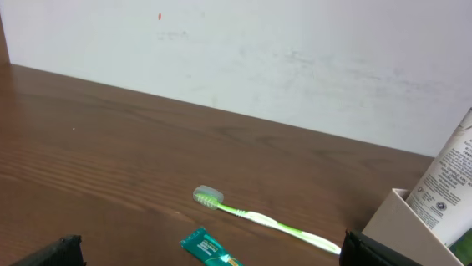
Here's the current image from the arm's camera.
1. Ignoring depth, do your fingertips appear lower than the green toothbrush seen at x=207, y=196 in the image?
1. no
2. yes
2. yes
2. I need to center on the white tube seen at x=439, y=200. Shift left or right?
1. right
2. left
1. right
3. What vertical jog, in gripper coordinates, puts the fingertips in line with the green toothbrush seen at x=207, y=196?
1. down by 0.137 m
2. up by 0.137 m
1. down by 0.137 m
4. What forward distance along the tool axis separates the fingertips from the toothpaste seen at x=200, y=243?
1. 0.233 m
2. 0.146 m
2. 0.146 m
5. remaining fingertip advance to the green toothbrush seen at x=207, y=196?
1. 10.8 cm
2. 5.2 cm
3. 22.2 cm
3. 22.2 cm
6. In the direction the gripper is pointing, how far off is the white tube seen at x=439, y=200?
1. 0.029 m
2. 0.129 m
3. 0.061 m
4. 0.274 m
2. 0.129 m
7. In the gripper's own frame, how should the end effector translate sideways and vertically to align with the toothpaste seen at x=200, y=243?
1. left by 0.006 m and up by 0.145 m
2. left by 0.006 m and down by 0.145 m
2. left by 0.006 m and down by 0.145 m
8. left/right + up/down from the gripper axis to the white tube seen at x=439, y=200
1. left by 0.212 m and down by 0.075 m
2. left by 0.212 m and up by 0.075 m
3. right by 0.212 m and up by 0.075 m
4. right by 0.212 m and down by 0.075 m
4. right by 0.212 m and down by 0.075 m
